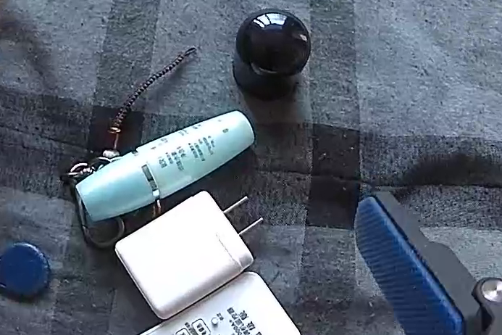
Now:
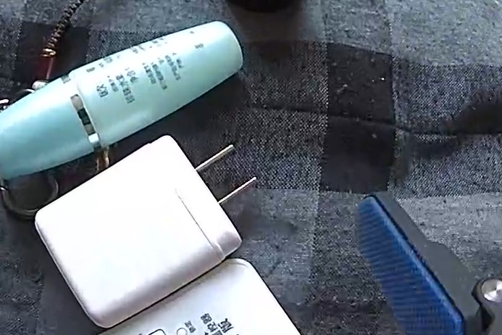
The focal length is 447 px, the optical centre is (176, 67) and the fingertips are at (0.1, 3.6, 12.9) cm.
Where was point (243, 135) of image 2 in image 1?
[253, 189]
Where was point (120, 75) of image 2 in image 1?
[174, 152]
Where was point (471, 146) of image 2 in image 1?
[418, 194]
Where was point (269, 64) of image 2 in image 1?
[272, 140]
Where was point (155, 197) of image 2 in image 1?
[196, 231]
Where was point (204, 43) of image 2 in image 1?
[228, 128]
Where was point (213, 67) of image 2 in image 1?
[234, 144]
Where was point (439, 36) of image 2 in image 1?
[396, 114]
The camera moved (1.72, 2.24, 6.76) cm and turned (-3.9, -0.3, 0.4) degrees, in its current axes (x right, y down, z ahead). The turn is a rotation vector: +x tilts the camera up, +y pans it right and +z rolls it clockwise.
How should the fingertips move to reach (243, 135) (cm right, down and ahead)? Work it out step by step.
In image 1: (253, 189)
Lens distortion: too large to triangulate
Depth by eye ~ 14.9 cm
Right of the camera = (x - centre x) * depth / focal length = (243 - 176) * 14.9 / 447 = 2.2 cm
Down from the camera = (y - centre y) * depth / focal length = (135 - 67) * 14.9 / 447 = 2.3 cm
Offset = (right, down, depth) - fingertips = (2.2, 2.3, 14.9) - (0.1, 3.6, 12.9) = (2.1, -1.3, 2.0) cm
Between the fingers? no
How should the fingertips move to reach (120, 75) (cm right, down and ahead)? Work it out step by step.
In image 1: (174, 152)
Lens distortion: small
Without the rotation = (174, 152) rotated by (3.9, 0.3, -0.4) degrees = (177, 121)
Parallax in x = 177 - 120 = 57 px
Pixels from centre = 177 - 176 = 1 px
Depth = (focal length * move right - pixels from centre * move ahead) / parallax = (447 * 1.72 - 1 * 6.76) / 57 = (768.84 - 6.76) / 57 = 762.08 / 57 = 13.4 cm
Right of the camera = (x - centre x) * depth / focal length = (120 - 176) * 13.4 / 447 = -1.7 cm
Down from the camera = (y - centre y) * depth / focal length = (75 - 67) * 13.4 / 447 = 0.2 cm
Offset = (right, down, depth) - fingertips = (-1.7, 0.2, 13.4) - (0.1, 3.6, 12.9) = (-1.8, -3.4, 0.5) cm
Between the fingers? no
